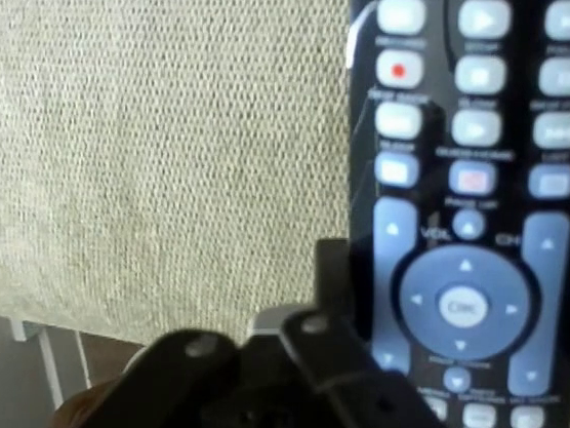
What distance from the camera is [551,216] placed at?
13.9 cm

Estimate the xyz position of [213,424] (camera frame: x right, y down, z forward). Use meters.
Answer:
(-0.010, 0.031, 0.114)

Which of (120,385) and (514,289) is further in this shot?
(514,289)

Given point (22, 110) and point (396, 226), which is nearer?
point (396, 226)

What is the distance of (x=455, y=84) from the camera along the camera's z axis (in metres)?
0.13

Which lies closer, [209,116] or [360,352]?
[360,352]

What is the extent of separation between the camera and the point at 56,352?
56.09 inches

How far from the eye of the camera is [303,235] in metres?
0.30

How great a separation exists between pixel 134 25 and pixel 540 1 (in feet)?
0.72

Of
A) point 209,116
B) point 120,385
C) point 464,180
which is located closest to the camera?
point 120,385

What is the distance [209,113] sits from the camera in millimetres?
302

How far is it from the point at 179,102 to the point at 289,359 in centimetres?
20.4

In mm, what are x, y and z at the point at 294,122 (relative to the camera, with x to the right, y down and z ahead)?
(4, -35, 287)

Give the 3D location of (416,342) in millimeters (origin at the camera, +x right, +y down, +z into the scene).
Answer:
(27, 26, 155)

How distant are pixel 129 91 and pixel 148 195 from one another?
0.04 metres

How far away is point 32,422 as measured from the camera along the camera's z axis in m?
1.42

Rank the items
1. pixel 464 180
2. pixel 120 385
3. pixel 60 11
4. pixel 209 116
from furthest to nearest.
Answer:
pixel 60 11 > pixel 209 116 > pixel 464 180 > pixel 120 385

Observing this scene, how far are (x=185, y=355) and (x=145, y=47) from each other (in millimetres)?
221

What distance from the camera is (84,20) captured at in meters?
0.32

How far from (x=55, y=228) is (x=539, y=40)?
0.917ft

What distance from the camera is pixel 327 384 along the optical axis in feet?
0.34

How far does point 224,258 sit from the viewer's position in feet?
1.06

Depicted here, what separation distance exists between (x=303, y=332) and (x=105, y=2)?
240 millimetres
